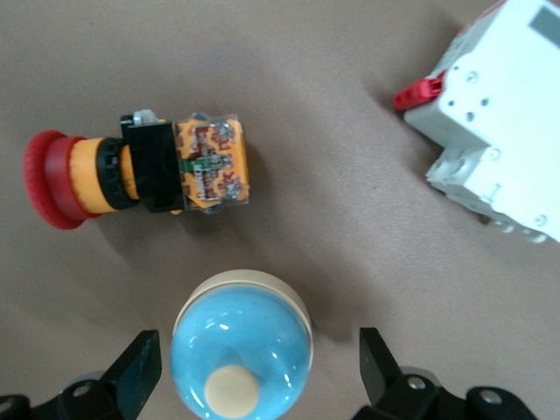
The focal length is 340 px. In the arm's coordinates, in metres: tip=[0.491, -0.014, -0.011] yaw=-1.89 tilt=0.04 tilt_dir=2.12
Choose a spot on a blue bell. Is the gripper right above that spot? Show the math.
Blue bell: pixel (241, 349)
Where the gripper would land: (259, 334)
Gap right in the picture ≈ -0.003 m
Gap up in the picture ≈ 0.016 m, ignoring height (the point only appears below the landing spot because of the viewpoint)
Picture right, in the arm's axes = (cos(yaw), sin(yaw)) = (cos(-1.89), sin(-1.89)) = (-0.314, -0.949)
Picture up, in the arm's axes = (-sin(yaw), cos(yaw)) = (0.949, -0.314)
Move = gap right × picture right + gap up × picture up = -0.003 × (-0.314, -0.949) + 0.016 × (0.949, -0.314) = (0.016, -0.002) m
New position = tip + move = (0.491, -0.014) + (0.016, -0.002) = (0.507, -0.016) m
Distance to move = √(0.016² + (-0.002)²) = 0.016 m
Lined up (within 0.02 m)? 0.016 < 0.02, so yes
